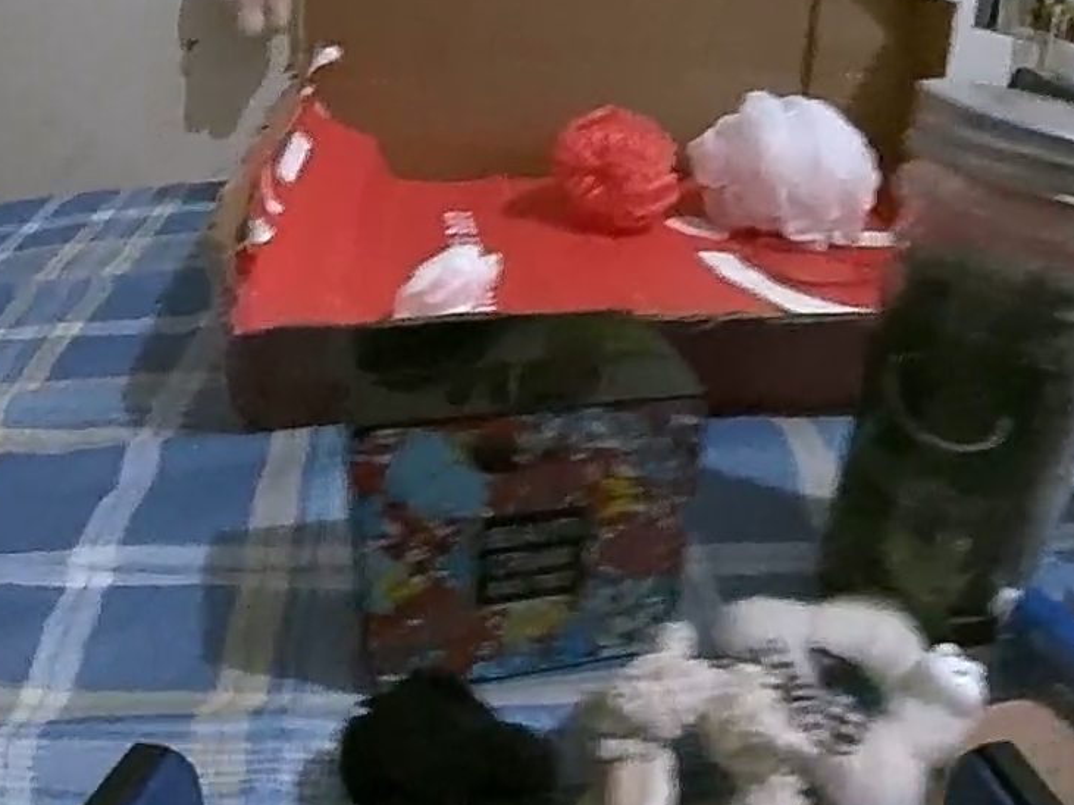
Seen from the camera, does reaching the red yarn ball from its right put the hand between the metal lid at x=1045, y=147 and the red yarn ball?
yes
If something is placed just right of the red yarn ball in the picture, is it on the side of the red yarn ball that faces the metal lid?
yes
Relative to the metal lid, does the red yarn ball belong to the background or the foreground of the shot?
the background
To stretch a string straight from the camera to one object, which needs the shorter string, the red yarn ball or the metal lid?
the metal lid
